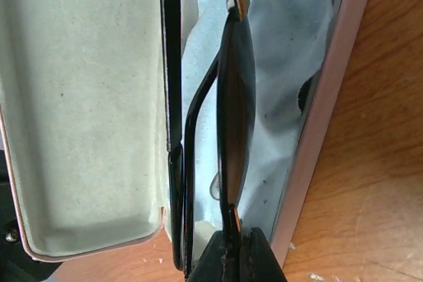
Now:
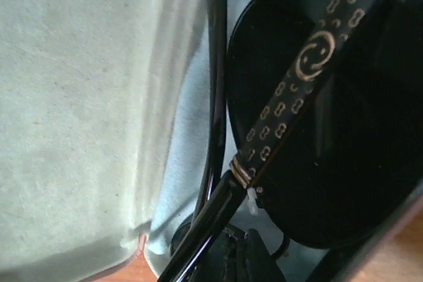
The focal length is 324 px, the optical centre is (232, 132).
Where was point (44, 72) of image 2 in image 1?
[96, 75]
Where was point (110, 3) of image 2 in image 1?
[135, 32]
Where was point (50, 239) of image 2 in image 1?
[97, 207]
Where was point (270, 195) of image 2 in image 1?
moved
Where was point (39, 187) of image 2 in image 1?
[91, 160]
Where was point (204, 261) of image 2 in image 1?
on the gripper
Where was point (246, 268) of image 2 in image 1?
on the gripper
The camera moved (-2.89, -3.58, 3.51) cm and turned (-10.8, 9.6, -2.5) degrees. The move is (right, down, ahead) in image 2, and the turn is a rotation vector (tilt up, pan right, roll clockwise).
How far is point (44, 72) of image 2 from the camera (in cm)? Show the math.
Match in image 1: (96, 75)
Lens distortion: small
Corrected for the turn = (96, 75) rotated by (10.8, -9.6, 2.5) degrees = (20, -8)
Shift in y = -8 - 72 = -80 px
Pixels from centre = -8 - 132 = -140 px
Depth = (focal length * move down - pixels from centre * move ahead) / shift = (324 * (-3.58) - (-140) * 3.51) / (-80) = (-1159.92 - (-491.4)) / (-80) = -668.52 / (-80) = 8.4 cm
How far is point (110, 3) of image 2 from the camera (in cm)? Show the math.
Match in image 1: (135, 32)
Lens distortion: small
Corrected for the turn = (135, 32) rotated by (10.8, -9.6, 2.5) degrees = (67, -57)
Shift in y = -57 - 3 = -60 px
Pixels from centre = -57 - 132 = -189 px
Depth = (focal length * move down - pixels from centre * move ahead) / shift = (324 * (-3.58) - (-189) * 3.51) / (-60) = (-1159.92 - (-663.39)) / (-60) = -496.53 / (-60) = 8.3 cm
